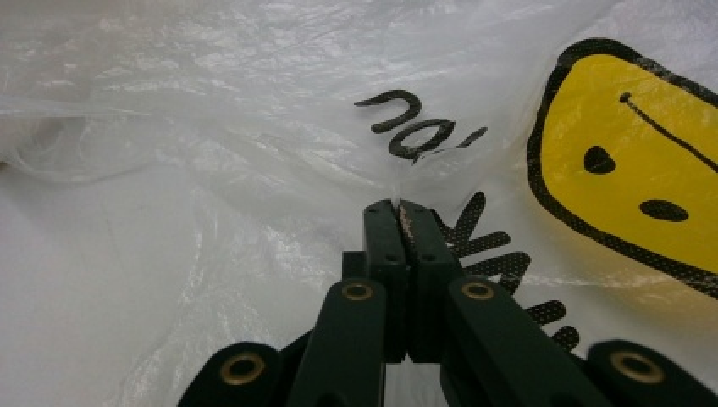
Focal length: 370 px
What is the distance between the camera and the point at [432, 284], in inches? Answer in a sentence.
From the viewpoint of this photo, the point at [432, 284] is 2.9in away.
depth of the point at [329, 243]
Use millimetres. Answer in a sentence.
From where the picture was taken, the point at [329, 243] is about 134mm away.
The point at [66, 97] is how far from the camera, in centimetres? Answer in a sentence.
From where the picture was taken, the point at [66, 97] is about 21.0cm away.
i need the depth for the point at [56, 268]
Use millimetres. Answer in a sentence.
Measured from the camera, the point at [56, 268] is 155mm away.
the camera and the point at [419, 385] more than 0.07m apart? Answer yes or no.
Yes
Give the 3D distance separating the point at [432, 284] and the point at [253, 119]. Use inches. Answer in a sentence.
Taking depth into account, the point at [432, 284] and the point at [253, 119] are 5.5in apart.
